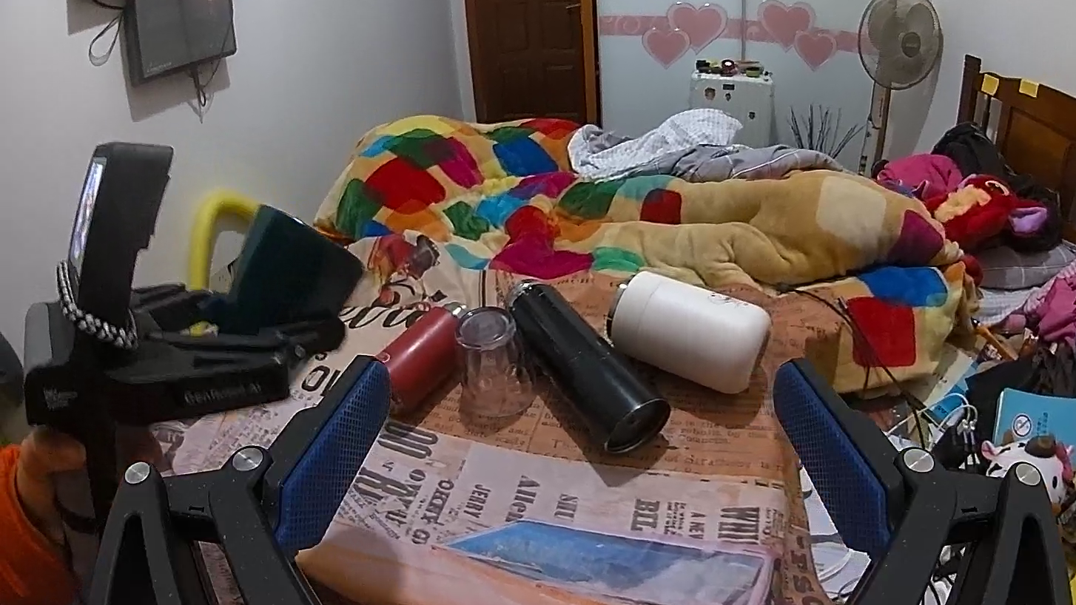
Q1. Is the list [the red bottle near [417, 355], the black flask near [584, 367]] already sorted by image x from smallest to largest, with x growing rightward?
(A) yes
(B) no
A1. (A)

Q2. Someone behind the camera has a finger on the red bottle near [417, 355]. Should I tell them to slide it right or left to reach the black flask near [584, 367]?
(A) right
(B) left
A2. (A)

